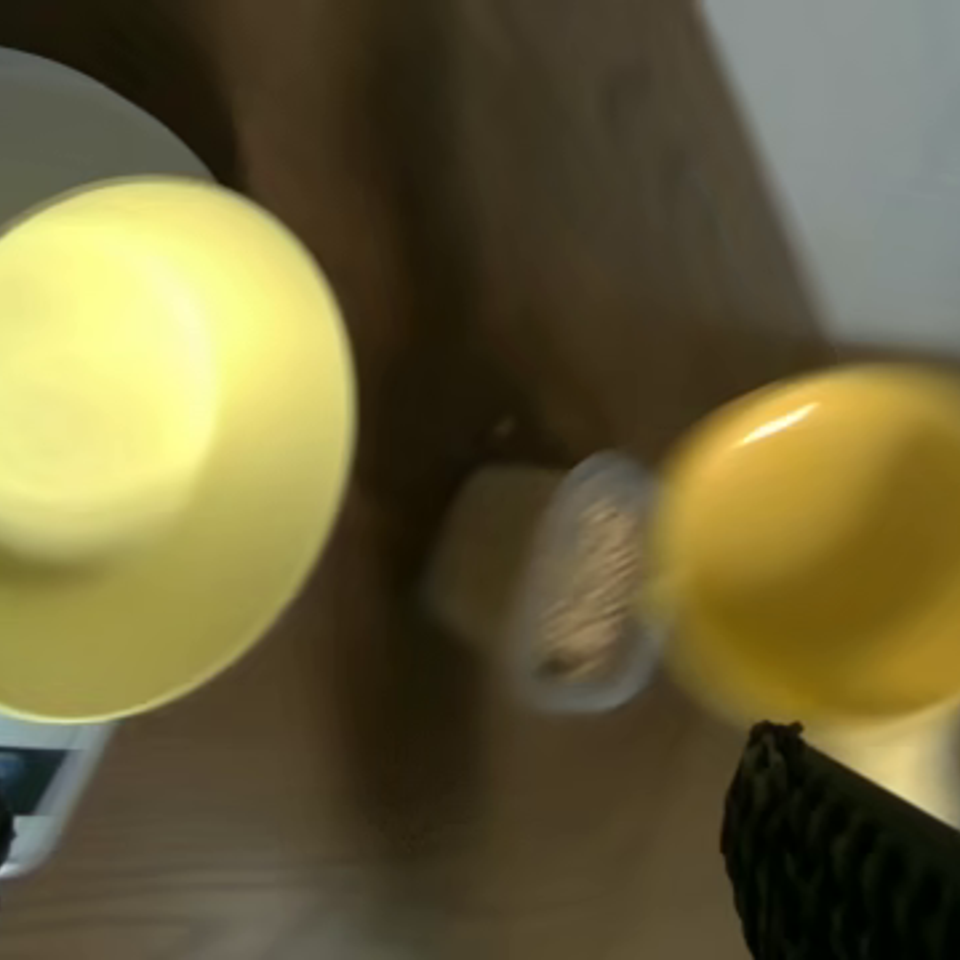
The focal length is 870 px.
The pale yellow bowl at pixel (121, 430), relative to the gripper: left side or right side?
left
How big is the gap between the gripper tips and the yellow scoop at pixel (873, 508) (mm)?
195 millimetres
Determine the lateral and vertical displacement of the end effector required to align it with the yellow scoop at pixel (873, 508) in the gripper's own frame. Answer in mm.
136 millimetres to the right, then 36 millimetres down
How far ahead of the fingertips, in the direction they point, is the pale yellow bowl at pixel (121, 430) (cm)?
14.1 centimetres
